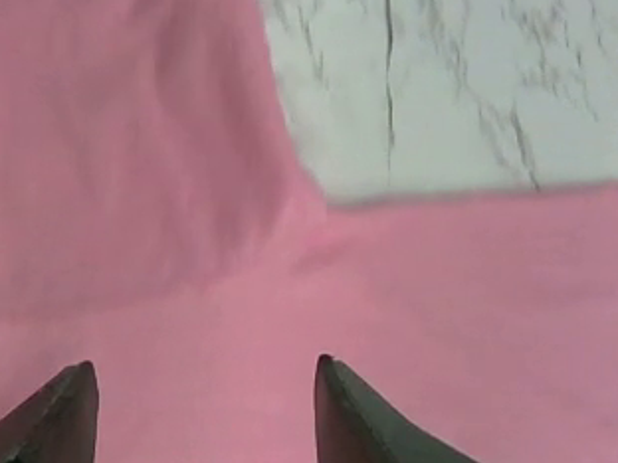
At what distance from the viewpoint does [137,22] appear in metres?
0.323

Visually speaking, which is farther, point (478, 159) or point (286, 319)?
point (478, 159)

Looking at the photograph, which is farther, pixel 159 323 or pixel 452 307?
pixel 452 307

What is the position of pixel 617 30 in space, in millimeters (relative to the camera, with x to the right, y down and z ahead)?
(162, -106, 443)

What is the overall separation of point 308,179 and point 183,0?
9.5 centimetres

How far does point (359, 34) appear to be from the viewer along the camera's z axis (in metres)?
0.371

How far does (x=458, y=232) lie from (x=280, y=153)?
0.104 m

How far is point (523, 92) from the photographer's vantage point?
41.6 cm

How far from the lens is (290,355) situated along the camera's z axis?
358 millimetres

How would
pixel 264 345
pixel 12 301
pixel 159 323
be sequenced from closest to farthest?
pixel 12 301 → pixel 159 323 → pixel 264 345

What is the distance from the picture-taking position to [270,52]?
35.1 cm

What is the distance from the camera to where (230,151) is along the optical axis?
34.3cm

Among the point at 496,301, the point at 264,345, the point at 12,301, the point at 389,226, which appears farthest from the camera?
the point at 496,301

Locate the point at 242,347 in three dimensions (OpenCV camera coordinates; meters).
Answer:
(-0.030, 0.052, 0.348)

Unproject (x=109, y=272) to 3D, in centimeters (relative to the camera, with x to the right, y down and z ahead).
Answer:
(-8.4, 1.7, 32.0)

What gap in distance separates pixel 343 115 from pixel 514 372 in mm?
165

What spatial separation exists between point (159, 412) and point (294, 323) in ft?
0.244

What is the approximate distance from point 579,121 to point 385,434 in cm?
36.4

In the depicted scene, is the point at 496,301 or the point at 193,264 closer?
the point at 193,264

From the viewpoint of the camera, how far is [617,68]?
0.444m

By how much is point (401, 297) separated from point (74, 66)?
187 mm

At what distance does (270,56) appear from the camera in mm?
351

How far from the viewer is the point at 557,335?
1.415 feet
